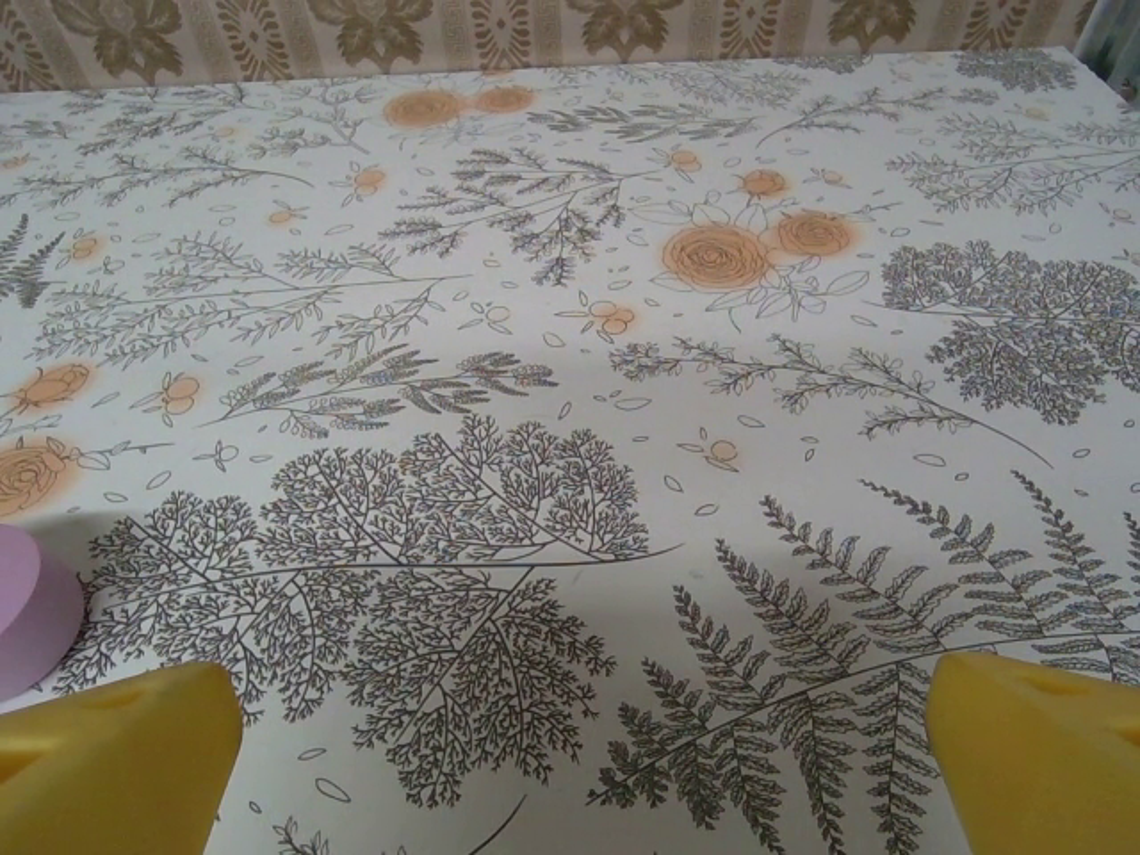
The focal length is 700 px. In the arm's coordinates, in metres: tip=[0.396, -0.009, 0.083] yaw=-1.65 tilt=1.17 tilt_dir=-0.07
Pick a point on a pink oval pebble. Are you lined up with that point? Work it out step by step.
Pink oval pebble: at (41, 595)
Where the gripper would land if lowered straight down: (594, 816)
Error right in the image ≈ -0.125 m
Error up in the image ≈ 0.043 m
Image right, in the arm's axes = (cos(yaw), sin(yaw)) = (cos(-1.65), sin(-1.65)) = (-0.079, -0.997)
Image up, in the arm's axes = (-sin(yaw), cos(yaw)) = (0.997, -0.079)
Move = error right × image right + error up × image up = -0.125 × (-0.079, -0.997) + 0.043 × (0.997, -0.079) = (0.053, 0.121) m
New position = tip + move = (0.396, -0.009) + (0.053, 0.121) = (0.449, 0.112) m
Distance to move = √(0.053² + 0.121²) = 0.132 m
Lined up (within 0.02 m)? 0.132 ≥ 0.02, so no
